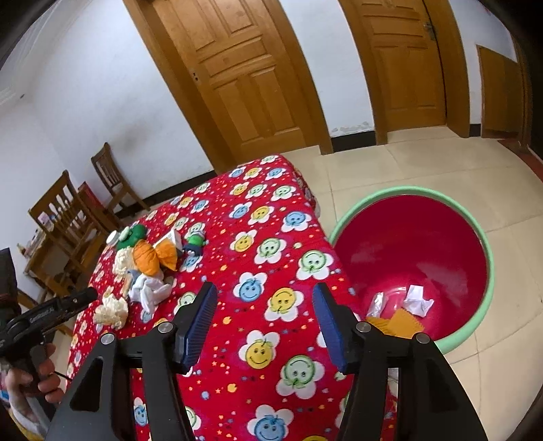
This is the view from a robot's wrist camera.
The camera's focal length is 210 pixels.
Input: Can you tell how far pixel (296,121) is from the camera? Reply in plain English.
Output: Approximately 151.1 centimetres.
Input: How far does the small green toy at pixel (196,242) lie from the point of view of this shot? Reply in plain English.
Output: The small green toy at pixel (196,242) sits about 30.0 centimetres away.
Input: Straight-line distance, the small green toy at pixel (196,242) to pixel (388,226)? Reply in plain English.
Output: It's about 31.1 centimetres.
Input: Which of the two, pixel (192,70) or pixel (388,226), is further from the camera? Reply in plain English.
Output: Pixel (192,70) is further away.
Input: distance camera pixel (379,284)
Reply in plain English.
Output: Around 40.4 centimetres.
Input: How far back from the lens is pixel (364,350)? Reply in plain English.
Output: About 6.1 centimetres.
